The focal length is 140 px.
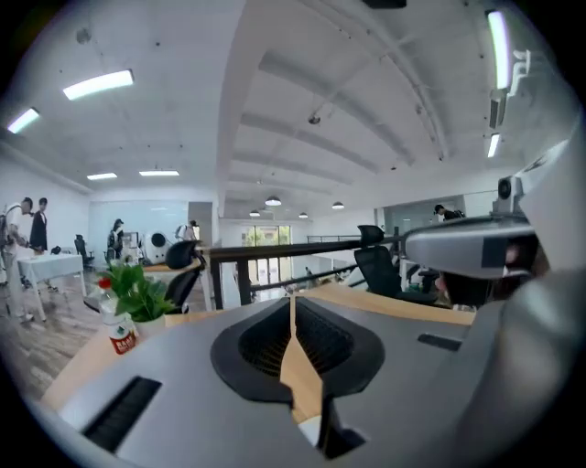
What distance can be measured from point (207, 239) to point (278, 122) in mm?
4600

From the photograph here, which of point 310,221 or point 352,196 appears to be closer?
point 352,196

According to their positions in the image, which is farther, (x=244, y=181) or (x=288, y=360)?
(x=244, y=181)

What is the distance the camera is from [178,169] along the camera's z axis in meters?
4.091

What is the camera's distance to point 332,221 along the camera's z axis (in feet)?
24.708

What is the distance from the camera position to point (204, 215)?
4731 mm

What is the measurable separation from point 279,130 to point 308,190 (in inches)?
169.00

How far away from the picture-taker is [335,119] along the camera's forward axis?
2.654m

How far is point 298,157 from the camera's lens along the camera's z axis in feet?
14.615

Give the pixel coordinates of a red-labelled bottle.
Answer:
(117, 331)

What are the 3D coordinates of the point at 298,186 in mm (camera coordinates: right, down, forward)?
(285, -2258, 6550)

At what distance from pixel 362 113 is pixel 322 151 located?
1819 mm

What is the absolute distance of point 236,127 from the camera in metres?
1.145

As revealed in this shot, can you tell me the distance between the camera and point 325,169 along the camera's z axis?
5353 mm

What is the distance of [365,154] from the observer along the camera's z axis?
4051 millimetres

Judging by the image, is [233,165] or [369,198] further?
[369,198]

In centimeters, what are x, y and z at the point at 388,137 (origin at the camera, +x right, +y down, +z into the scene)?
(269.0, -264.7, 294.8)

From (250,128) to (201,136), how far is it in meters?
1.346

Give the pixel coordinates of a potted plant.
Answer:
[137,291]
